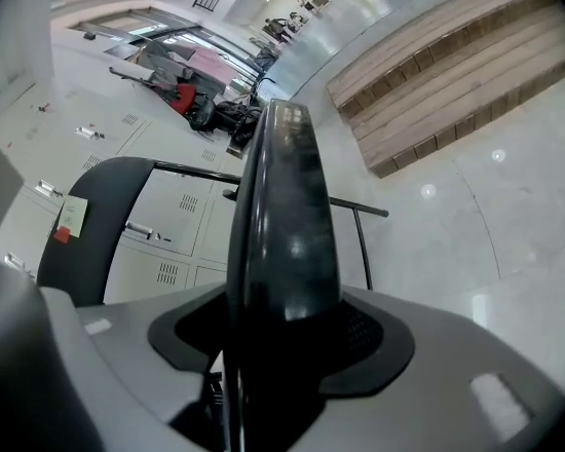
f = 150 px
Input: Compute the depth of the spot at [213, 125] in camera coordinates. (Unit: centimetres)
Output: 110.0 cm
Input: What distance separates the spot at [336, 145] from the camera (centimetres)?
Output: 79.9 cm
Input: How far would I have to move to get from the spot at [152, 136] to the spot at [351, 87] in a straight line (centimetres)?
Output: 96.4 cm
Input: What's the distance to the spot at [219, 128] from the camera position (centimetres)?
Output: 117.8 cm
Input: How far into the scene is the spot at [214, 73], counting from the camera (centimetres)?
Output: 100.4 cm
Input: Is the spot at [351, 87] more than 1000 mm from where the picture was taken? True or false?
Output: false
